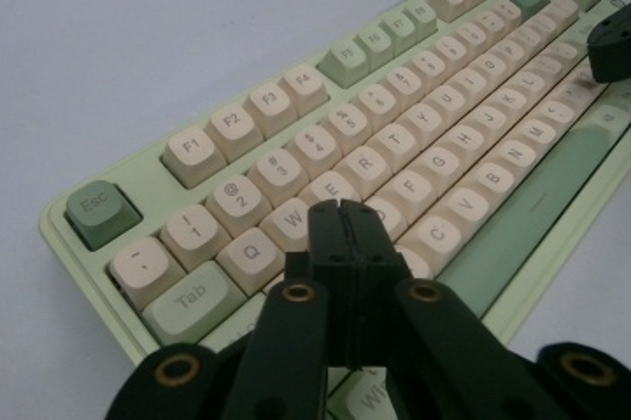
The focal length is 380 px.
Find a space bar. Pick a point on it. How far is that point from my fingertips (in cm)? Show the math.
Where the fingertips would meet: at (332, 232), depth ≈ 11.2 cm
Space bar: at (484, 266), depth ≈ 12.7 cm
Ahead = object depth - fingertip depth = 12.7 - 11.2 = 1.5 cm
Right of the fingertips ≈ 5.3 cm
Down from the fingertips ≈ 1.3 cm
Distance = sqrt(ahead^2 + right^2 + down^2) = sqrt(1.5^2 + 5.3^2 + 1.3^2) = 5.7 cm
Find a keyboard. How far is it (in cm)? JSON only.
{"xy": [446, 121], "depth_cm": 16.5}
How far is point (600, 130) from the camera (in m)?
0.165
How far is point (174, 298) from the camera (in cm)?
11.2
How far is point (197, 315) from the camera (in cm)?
11.0
